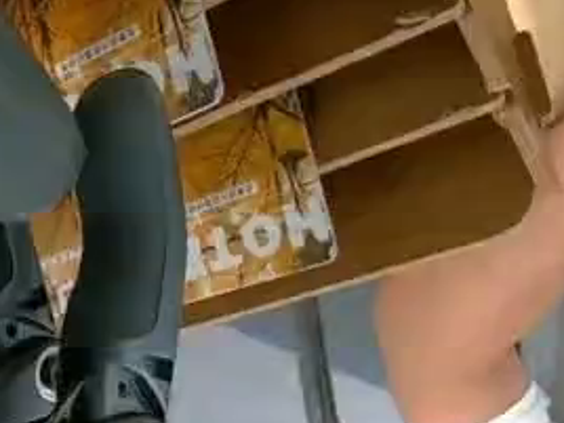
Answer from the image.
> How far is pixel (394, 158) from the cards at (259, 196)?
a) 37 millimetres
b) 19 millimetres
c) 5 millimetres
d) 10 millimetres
a
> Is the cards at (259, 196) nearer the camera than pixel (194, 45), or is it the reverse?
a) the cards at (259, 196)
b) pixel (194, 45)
b
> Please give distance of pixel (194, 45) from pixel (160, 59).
8 millimetres.
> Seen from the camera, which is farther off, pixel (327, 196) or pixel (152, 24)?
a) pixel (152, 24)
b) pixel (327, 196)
b
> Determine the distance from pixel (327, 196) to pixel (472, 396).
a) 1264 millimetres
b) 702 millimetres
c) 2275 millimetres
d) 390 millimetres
d
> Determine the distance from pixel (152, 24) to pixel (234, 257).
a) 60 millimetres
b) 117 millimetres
a
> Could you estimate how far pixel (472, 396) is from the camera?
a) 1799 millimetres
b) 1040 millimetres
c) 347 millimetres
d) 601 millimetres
d
